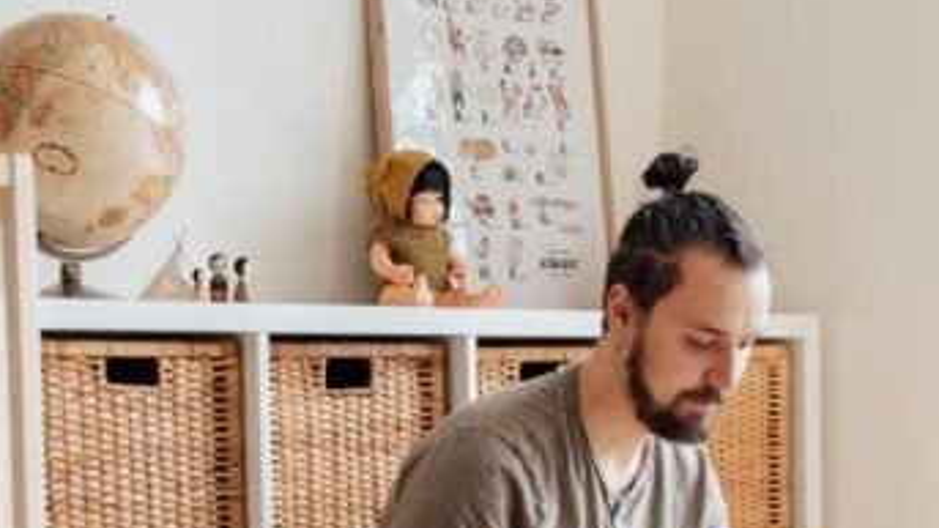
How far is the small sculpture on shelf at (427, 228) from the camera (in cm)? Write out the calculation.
Edge pixels: (428, 153), (428, 306)
Physical size ~ 22.6 cm
Size in the image = 306 - 153 = 153 px
Focal length ~ 1930 px
Distance from the camera = focal length * physical size / size in the image = 1930 * 22.6 / 153 = 285.1 cm
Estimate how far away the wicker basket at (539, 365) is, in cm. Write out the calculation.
Edge pixels: (477, 357), (586, 353)
Physical size ~ 15.6 cm
Size in the image = sqrt((586 - 477)**2 + (357 - 353)**2) = 109 px
Distance from the camera = focal length * physical size / size in the image = 1930 * 15.6 / 109 = 276.2 cm
